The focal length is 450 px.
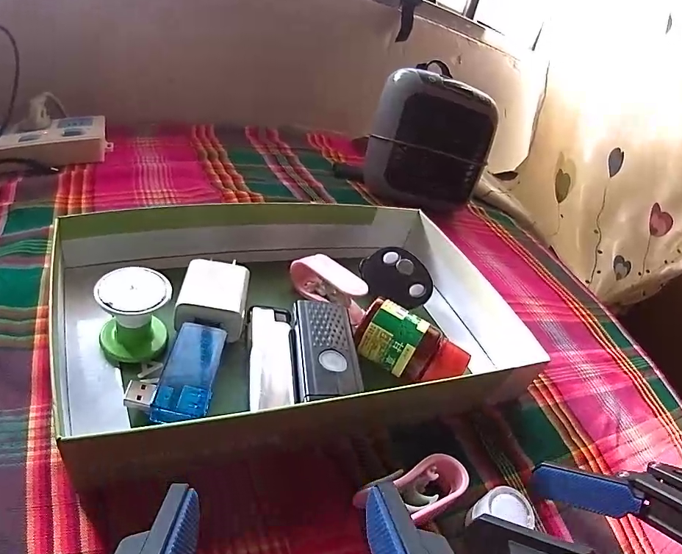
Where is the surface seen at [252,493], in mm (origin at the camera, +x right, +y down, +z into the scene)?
(-33, 81, 155)

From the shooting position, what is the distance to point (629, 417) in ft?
0.92

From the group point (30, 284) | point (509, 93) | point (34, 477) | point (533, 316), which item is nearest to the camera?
point (34, 477)

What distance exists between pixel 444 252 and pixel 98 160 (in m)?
0.30

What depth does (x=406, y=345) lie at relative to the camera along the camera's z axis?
213mm

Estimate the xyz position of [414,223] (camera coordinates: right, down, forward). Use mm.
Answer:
(54, -40, 331)

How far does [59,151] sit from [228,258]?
0.693 feet

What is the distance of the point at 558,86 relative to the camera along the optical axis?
1.836 feet

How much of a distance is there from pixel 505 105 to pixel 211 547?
69.1cm

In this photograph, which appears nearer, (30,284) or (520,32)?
(30,284)

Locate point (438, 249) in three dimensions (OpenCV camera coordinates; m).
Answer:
(0.068, -0.021, 0.312)

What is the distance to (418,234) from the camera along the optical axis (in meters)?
0.33

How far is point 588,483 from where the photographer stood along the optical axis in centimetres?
17.3

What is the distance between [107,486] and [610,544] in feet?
0.81

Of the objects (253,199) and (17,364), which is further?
(253,199)

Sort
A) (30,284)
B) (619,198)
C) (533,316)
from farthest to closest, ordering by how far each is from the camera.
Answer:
(619,198)
(533,316)
(30,284)

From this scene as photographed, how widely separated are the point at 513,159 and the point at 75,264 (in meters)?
0.60

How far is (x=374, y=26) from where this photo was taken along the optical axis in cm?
50.4

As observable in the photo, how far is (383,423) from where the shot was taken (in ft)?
0.62

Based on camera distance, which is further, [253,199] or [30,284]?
[253,199]

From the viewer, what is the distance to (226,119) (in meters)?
0.50

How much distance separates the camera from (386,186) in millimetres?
423

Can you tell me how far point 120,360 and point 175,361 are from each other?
0.104 feet
